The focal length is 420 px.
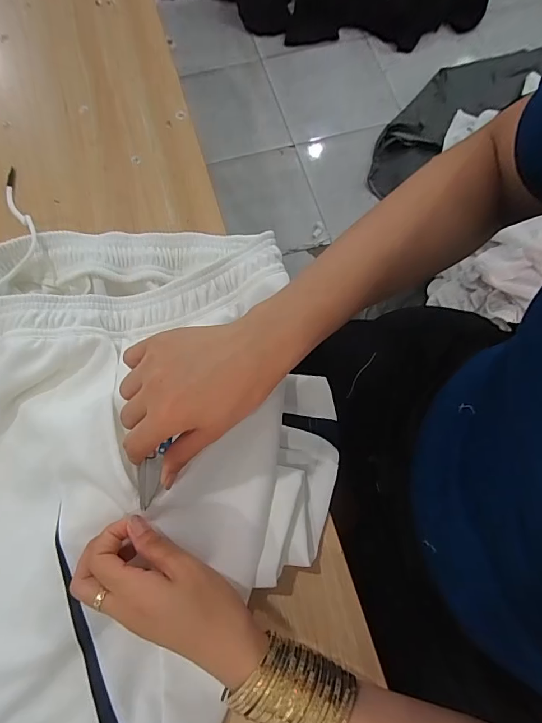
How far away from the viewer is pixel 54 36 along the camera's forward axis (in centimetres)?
53.0

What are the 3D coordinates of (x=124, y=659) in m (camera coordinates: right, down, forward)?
(-0.114, 0.230, 0.278)

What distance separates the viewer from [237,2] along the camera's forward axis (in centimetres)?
177.3

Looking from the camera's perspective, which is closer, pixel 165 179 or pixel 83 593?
pixel 83 593

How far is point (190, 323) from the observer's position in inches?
14.96

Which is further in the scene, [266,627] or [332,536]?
[332,536]

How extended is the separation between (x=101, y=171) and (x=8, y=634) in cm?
44.8

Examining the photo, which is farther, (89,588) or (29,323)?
(29,323)

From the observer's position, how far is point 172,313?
1.243ft

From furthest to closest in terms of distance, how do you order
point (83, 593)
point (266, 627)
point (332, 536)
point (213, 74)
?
point (213, 74), point (332, 536), point (266, 627), point (83, 593)

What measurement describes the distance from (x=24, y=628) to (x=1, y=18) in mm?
662

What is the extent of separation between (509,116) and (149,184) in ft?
1.033

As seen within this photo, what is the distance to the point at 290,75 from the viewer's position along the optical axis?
5.431ft

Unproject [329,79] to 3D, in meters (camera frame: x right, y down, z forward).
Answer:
(0.165, -0.938, 1.654)

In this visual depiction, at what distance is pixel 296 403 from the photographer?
14.91 inches

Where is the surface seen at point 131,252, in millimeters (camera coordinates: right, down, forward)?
(-133, -94, 386)

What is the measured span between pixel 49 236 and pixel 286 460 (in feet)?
0.951

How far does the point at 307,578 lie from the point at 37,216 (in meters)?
0.439

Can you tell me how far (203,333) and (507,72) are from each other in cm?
187.8

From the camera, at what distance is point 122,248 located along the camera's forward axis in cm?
38.5

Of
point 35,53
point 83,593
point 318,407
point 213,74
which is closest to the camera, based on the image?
point 83,593

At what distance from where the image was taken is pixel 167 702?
26.8cm

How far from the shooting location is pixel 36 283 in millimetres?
392
